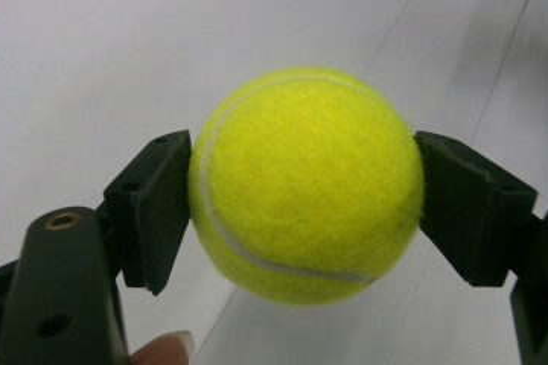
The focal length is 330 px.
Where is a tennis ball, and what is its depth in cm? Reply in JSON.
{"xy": [305, 178], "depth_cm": 8.2}
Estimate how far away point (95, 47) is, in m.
0.23
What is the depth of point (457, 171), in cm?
8.8
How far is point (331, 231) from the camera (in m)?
0.08
